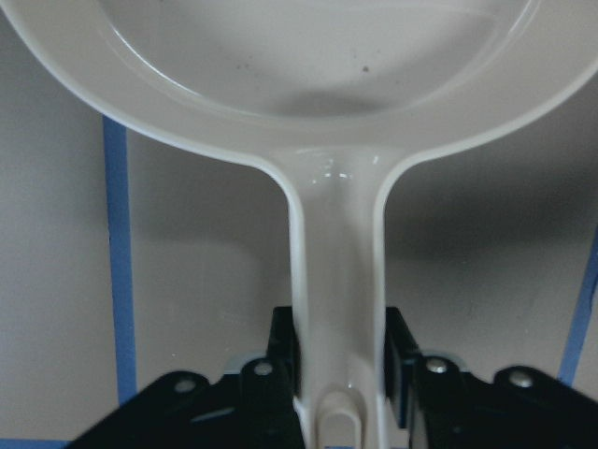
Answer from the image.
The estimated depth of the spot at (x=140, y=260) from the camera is 8.4 inches.
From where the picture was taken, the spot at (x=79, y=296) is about 8.5 inches away.
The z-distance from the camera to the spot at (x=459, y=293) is 9.0 inches.
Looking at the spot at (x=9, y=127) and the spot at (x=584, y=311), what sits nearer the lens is the spot at (x=9, y=127).
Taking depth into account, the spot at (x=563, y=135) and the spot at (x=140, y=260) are 8.4 inches apart.
